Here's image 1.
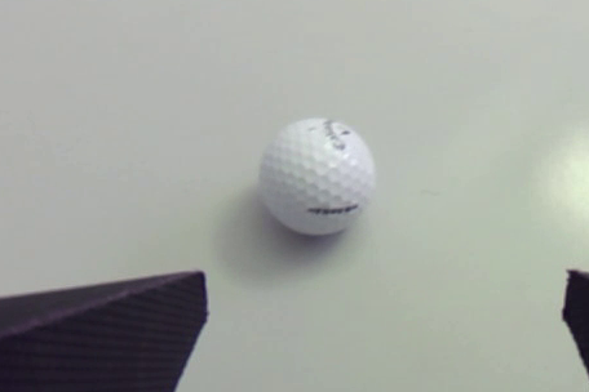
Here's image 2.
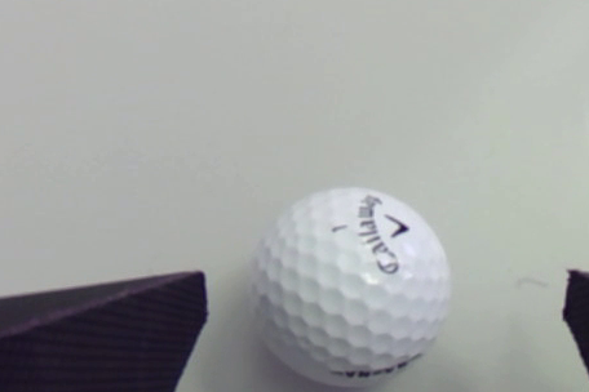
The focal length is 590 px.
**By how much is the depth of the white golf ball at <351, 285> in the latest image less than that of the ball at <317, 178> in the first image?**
0.093 m.

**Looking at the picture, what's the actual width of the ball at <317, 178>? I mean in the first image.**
Roughly 0.042 m.

